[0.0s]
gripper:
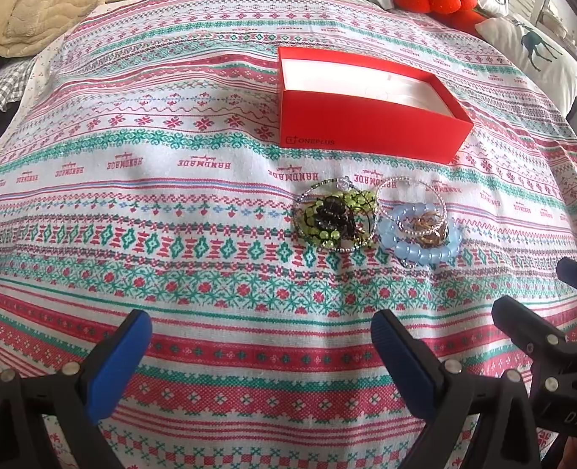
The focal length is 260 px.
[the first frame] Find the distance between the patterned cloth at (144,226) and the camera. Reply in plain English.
The patterned cloth at (144,226) appears at a camera distance of 16.4 centimeters.
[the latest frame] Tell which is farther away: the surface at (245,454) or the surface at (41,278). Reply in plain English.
Of the surface at (245,454) and the surface at (41,278), the one farther from the camera is the surface at (41,278).
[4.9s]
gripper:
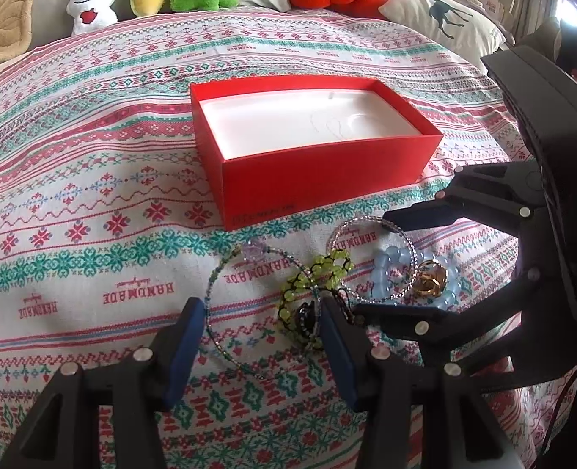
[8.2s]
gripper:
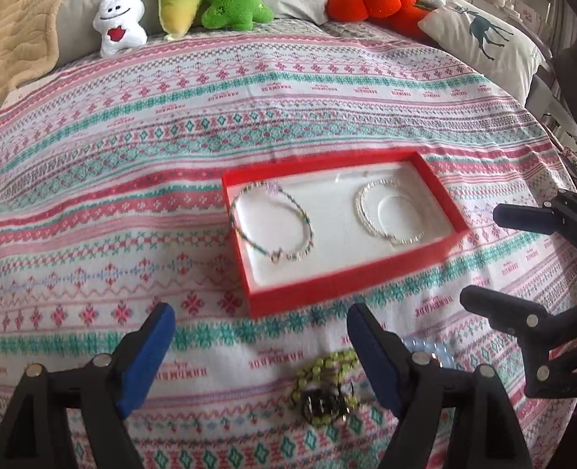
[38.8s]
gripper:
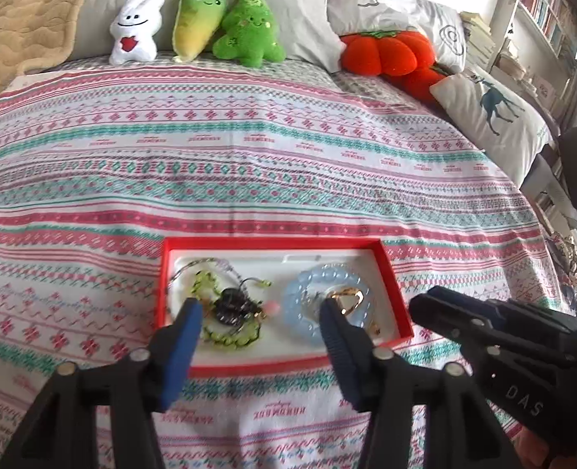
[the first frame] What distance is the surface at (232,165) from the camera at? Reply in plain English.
The depth of the surface at (232,165) is 19.1 centimeters.
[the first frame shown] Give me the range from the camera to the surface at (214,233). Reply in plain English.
Seen from the camera, the surface at (214,233) lies at a depth of 16.8 centimeters.
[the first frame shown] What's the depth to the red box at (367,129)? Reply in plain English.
The red box at (367,129) sits 19.7 centimeters from the camera.
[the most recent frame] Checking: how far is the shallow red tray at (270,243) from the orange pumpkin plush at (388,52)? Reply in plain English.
The actual distance between the shallow red tray at (270,243) and the orange pumpkin plush at (388,52) is close to 73.0 centimeters.
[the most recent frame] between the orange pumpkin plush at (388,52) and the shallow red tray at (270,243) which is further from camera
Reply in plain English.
Comparing the shallow red tray at (270,243) and the orange pumpkin plush at (388,52), the more distant object is the orange pumpkin plush.
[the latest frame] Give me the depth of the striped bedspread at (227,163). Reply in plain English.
Seen from the camera, the striped bedspread at (227,163) lies at a depth of 28.0 centimeters.
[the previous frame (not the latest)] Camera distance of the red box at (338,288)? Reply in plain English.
The range from the camera to the red box at (338,288) is 17.2 centimeters.
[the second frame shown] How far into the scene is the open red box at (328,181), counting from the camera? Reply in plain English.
Looking through the camera, the open red box at (328,181) is about 16.2 centimeters away.
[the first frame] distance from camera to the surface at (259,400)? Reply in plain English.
Measured from the camera, the surface at (259,400) is 12.2 centimeters away.
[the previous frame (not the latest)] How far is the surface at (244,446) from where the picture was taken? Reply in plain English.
From the lens, the surface at (244,446) is about 13.0 centimeters away.
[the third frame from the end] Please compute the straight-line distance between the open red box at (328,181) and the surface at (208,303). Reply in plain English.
Taking depth into account, the open red box at (328,181) and the surface at (208,303) are 10.3 centimeters apart.
